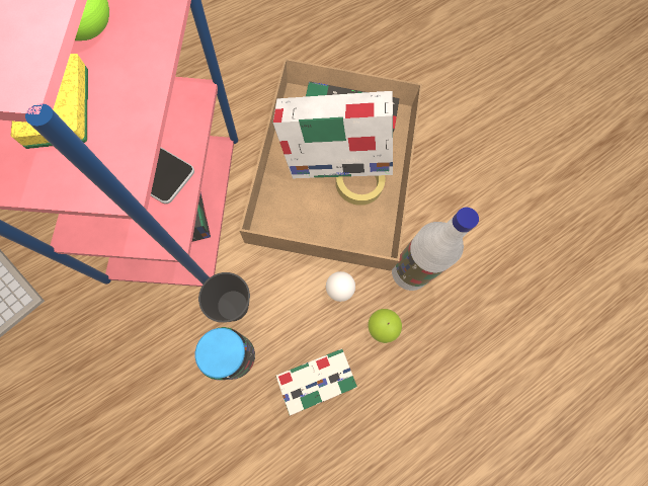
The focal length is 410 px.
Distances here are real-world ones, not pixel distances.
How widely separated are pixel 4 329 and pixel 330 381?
1.951ft

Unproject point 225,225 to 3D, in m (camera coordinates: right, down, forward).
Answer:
(-0.201, -0.036, 0.840)

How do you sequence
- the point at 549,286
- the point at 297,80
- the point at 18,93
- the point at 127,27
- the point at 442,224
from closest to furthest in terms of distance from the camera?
the point at 18,93
the point at 127,27
the point at 442,224
the point at 549,286
the point at 297,80

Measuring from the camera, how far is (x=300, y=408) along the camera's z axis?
0.675 meters

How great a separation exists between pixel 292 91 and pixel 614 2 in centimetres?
89.6

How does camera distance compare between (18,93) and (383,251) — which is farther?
(383,251)

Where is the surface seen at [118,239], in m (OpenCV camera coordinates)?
(-0.309, -0.005, 0.621)

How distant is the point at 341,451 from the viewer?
724 mm

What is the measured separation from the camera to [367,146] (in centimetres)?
76.2

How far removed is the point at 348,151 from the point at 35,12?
1.790 ft

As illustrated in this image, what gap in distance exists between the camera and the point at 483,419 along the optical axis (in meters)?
0.752

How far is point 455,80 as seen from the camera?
38.61 inches

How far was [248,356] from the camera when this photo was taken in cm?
66.6

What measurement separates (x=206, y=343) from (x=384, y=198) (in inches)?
18.24

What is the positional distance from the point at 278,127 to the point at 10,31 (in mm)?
471

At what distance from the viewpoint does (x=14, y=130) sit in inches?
17.22

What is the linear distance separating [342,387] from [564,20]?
1.066 metres

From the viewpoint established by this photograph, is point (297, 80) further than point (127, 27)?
Yes

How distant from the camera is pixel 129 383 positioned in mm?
739

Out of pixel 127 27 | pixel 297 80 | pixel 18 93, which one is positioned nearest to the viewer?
pixel 18 93

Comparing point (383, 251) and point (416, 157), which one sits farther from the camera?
point (416, 157)

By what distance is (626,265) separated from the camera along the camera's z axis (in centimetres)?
85.9

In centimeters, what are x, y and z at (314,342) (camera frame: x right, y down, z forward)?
(-1.8, 18.8, 77.8)
